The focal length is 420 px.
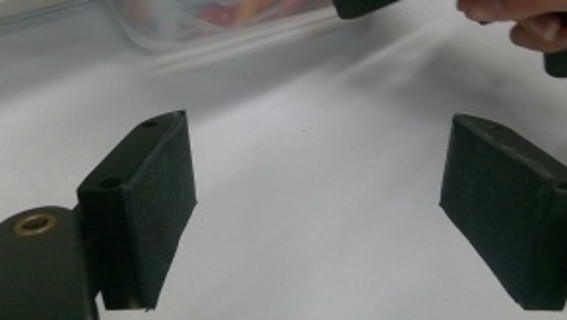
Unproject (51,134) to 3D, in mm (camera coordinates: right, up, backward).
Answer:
(-100, 11, -183)

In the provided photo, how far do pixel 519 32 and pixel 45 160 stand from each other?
24.7cm

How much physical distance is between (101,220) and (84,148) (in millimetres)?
123

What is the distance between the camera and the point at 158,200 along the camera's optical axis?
0.086m

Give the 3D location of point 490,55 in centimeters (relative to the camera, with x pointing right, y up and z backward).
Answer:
(15.4, 7.8, -30.8)

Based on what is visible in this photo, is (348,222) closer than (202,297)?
No

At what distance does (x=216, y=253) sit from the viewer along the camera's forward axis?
0.175m

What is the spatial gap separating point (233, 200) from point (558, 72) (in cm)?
19.7

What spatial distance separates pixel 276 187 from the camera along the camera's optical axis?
0.200 m

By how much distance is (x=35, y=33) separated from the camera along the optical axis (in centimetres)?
20.9

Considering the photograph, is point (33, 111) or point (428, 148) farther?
point (428, 148)

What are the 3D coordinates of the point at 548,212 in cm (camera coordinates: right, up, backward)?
(4.7, -0.9, -7.4)

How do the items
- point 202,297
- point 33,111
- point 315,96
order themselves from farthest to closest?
point 315,96 → point 33,111 → point 202,297

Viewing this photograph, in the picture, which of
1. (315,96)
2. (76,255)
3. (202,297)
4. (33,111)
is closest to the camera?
(76,255)

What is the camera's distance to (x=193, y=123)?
0.206 meters

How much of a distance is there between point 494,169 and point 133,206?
0.073 m

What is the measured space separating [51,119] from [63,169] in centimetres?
2.7

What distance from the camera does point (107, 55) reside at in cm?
21.4

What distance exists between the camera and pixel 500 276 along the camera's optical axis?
8.7cm

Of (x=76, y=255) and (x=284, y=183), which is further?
(x=284, y=183)

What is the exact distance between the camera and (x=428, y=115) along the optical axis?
0.837 feet

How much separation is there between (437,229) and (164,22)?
170mm

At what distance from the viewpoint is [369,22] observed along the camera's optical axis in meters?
0.292
